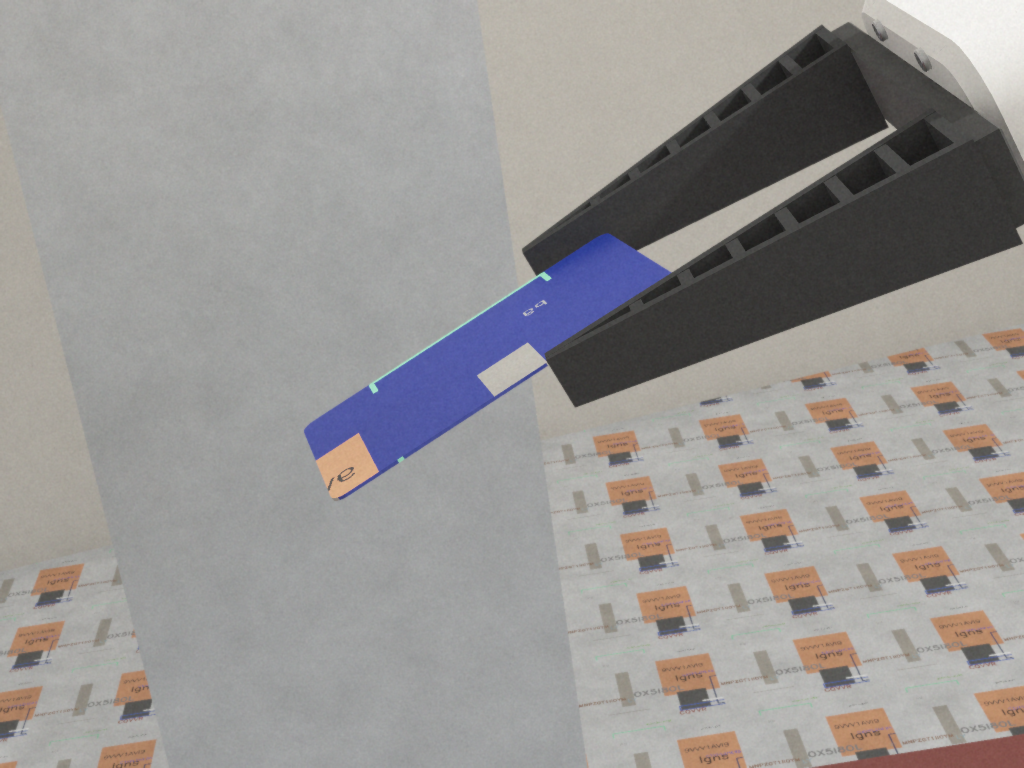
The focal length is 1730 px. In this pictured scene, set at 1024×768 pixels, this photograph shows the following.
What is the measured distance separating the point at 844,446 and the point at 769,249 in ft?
8.567

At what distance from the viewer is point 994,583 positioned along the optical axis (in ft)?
7.952

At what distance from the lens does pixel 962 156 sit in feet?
1.029

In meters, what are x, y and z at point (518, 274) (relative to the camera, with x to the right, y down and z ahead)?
(0.011, -0.187, 2.956)

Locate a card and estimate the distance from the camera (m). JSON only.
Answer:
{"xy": [473, 364], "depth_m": 0.384}

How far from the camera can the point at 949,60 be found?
13.18 inches

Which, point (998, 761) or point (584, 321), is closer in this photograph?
point (584, 321)

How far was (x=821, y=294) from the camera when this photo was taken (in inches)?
13.02

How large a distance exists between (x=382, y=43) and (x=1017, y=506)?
1.438m

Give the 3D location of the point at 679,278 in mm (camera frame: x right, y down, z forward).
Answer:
(33, -21, 341)

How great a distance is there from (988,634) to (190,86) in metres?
1.317

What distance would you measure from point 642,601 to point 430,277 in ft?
3.159

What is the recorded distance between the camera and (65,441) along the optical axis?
2842 mm

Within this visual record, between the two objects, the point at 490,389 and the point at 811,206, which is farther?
the point at 490,389

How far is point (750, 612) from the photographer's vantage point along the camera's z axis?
8.011 feet

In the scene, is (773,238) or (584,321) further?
(584,321)

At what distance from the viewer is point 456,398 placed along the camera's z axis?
0.372m

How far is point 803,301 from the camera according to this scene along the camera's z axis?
33.2 cm
